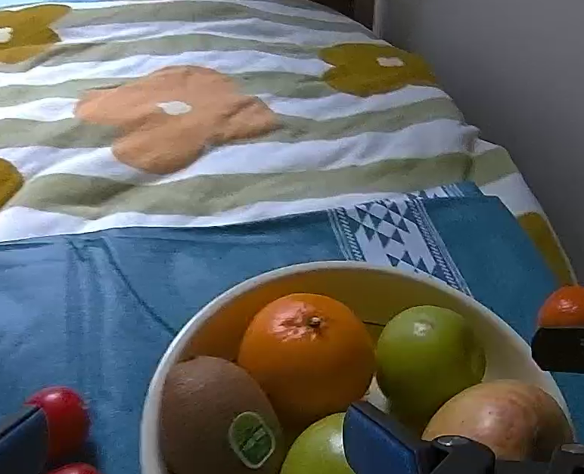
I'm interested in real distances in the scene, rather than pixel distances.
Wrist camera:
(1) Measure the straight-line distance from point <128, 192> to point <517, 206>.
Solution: 19.6 inches
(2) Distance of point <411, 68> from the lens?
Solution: 38.9 inches
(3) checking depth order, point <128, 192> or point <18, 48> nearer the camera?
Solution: Point <128, 192>
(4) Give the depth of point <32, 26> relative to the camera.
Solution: 38.4 inches
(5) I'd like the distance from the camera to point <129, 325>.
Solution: 11.3 inches
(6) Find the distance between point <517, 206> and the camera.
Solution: 27.3 inches
